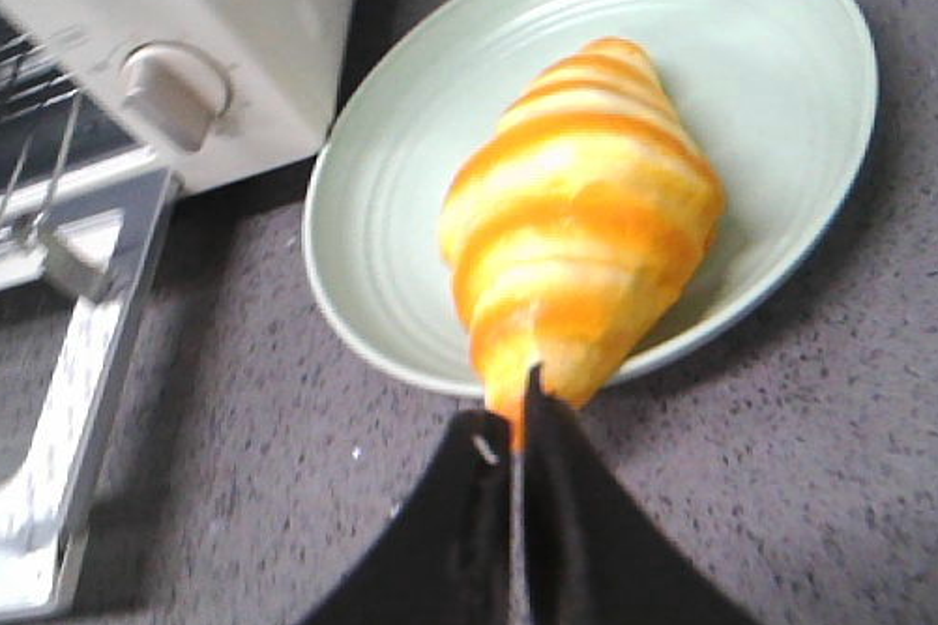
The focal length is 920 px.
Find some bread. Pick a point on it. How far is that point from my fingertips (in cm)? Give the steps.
Where the fingertips would meet: at (518, 476), depth ≈ 11.7 cm
Bread: at (579, 214), depth ≈ 23.4 cm
Forward = object depth − fingertip depth = 23.4 − 11.7 = 11.7 cm
Right of the fingertips ≈ 1.9 cm
Down from the fingertips ≈ -3.4 cm
Straight-line distance = √(forward² + right² + down²) = √(11.7² + 1.9² + (-3.4)²) = 12.3 cm
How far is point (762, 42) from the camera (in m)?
0.313
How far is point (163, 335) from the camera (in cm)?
36.8
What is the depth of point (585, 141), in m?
0.241
